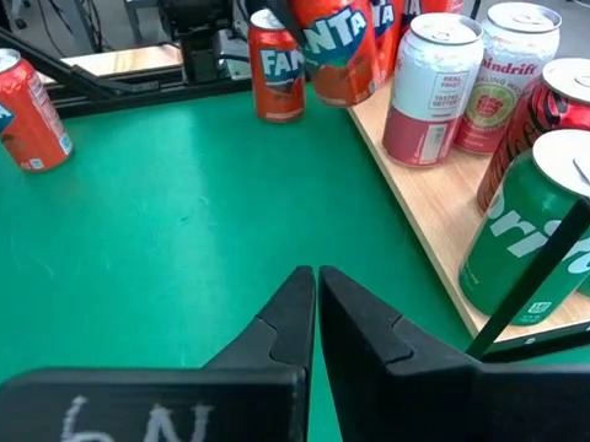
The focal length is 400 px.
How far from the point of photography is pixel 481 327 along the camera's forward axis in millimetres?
274

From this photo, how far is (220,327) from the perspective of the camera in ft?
1.067

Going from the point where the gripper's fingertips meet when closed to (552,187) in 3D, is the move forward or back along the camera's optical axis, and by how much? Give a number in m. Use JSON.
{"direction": "forward", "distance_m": 0.087}

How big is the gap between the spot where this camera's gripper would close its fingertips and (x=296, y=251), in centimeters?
26.6

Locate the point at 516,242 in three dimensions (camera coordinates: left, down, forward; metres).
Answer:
(-0.121, 0.012, 0.221)

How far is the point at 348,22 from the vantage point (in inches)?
11.94

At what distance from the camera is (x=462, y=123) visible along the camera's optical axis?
0.374 m

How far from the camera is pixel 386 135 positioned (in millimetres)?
379

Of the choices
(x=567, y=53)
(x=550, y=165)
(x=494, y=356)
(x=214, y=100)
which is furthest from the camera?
(x=567, y=53)

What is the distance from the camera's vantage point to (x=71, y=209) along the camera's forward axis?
16.27 inches

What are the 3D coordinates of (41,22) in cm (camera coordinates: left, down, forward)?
(169.0, -132.1, 256.6)

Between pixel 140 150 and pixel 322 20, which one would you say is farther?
pixel 140 150

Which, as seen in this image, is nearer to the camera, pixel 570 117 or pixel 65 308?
pixel 570 117

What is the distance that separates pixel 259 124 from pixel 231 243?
19.1cm

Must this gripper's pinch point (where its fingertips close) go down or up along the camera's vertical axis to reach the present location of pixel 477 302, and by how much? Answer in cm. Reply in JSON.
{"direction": "down", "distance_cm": 3.8}

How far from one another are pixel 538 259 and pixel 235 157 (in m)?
0.337

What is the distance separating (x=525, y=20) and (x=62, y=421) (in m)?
0.389

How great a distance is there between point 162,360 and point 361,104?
0.335 m

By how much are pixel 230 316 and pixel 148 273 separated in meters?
0.091

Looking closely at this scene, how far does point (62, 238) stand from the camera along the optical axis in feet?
1.270

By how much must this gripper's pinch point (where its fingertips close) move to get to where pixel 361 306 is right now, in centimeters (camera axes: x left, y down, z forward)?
(-0.6, 0.0, -2.9)

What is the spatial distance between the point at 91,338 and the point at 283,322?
30.6 centimetres

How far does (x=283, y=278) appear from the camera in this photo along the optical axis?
14.01 inches

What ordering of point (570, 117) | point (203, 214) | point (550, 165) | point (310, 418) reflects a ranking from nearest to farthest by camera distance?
point (550, 165)
point (570, 117)
point (310, 418)
point (203, 214)

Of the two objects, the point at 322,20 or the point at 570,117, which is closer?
the point at 570,117

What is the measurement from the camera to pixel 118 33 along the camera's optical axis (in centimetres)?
245.3

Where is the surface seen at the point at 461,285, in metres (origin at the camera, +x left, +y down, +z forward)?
(-0.119, 0.046, 0.289)
